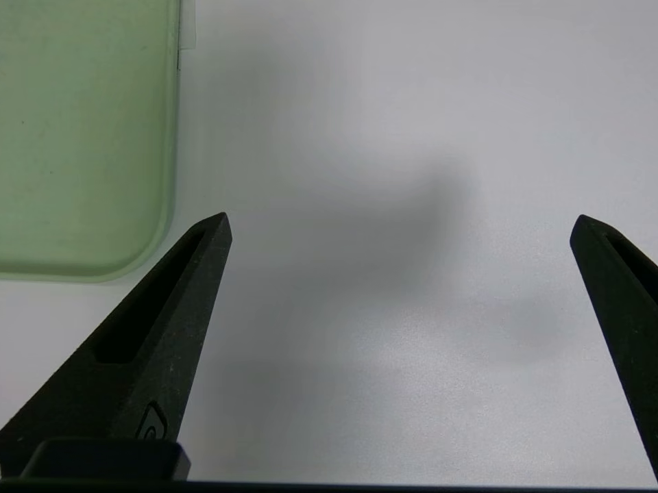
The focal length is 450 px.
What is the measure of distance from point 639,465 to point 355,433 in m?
0.139

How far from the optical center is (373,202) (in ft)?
0.694

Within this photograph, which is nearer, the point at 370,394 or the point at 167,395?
the point at 167,395

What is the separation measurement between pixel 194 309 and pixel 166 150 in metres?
0.140

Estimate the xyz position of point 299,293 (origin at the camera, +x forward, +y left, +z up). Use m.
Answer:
(0.214, 0.013, -0.022)

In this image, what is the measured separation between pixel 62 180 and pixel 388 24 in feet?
0.563

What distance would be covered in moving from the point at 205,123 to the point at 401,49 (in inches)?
3.93

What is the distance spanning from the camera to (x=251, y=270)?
215 mm

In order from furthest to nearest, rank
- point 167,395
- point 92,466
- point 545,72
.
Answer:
point 545,72
point 167,395
point 92,466

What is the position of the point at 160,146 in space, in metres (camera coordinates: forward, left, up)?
(0.216, 0.079, 0.047)

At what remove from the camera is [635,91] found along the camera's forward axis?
20.4 centimetres

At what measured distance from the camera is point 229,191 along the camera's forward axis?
0.708ft

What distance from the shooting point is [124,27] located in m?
0.217

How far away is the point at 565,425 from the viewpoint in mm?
206

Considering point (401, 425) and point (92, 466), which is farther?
point (401, 425)

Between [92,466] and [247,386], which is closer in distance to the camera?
[92,466]

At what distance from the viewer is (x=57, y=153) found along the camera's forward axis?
218mm

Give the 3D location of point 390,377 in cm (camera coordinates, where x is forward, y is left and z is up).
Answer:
(21.1, -3.0, -6.3)

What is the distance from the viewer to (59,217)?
21.8 cm

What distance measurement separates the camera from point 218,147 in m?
0.216

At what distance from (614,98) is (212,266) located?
20.6 centimetres

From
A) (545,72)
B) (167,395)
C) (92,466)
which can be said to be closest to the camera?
(92,466)

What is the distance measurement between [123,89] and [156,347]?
0.588 ft
